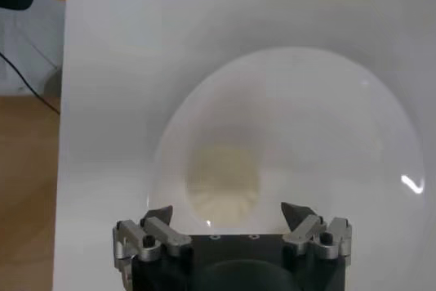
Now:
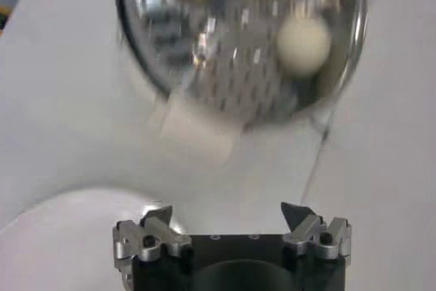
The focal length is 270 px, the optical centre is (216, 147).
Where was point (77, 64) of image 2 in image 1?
out of view
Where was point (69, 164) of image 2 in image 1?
[212, 37]
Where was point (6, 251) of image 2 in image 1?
[177, 164]
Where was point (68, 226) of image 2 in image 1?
[237, 119]
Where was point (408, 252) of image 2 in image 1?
out of view
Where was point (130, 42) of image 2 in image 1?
out of view
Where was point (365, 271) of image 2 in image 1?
out of view
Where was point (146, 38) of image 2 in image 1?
out of view
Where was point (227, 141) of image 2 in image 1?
out of view
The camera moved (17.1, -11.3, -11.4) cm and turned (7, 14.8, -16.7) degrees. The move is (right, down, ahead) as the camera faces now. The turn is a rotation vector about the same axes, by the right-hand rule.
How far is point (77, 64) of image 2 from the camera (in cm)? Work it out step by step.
Same point in image 1: out of view, so can't triangulate
Depth by eye ≈ 40.2 cm
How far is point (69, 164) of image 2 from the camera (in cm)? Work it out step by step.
Same point in image 1: (212, 37)
Lens distortion: small
Without the rotation = (212, 37) rotated by (-7, -14.8, 16.7) degrees = (170, 65)
Parallax in x = 170 − 69 = 101 px
Pixels from centre = 170 − 216 = -46 px
Depth = (focal length × move right − pixels from centre × move ahead) ÷ parallax = (270 × 17.1 − (-46) × (-11.4)) ÷ 101 = (4617 − 524.4) ÷ 101 = 4092.6 ÷ 101 = 40.5 cm
